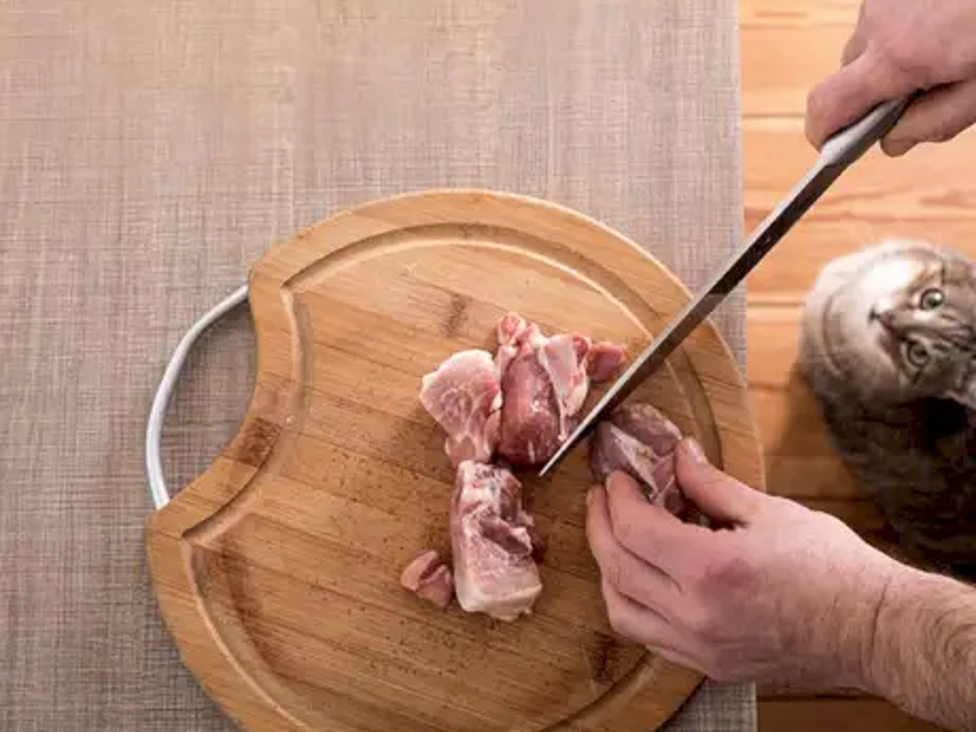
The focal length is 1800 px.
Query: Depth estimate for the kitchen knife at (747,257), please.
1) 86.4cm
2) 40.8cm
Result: 1
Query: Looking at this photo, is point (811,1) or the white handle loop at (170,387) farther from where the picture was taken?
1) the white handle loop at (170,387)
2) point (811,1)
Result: 2
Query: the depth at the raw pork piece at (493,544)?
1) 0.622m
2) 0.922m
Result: 2
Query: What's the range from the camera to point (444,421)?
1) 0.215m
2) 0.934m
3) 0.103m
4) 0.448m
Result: 2
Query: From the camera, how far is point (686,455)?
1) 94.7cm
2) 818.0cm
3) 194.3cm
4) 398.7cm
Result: 1
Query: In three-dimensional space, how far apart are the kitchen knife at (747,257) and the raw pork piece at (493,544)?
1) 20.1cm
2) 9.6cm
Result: 1
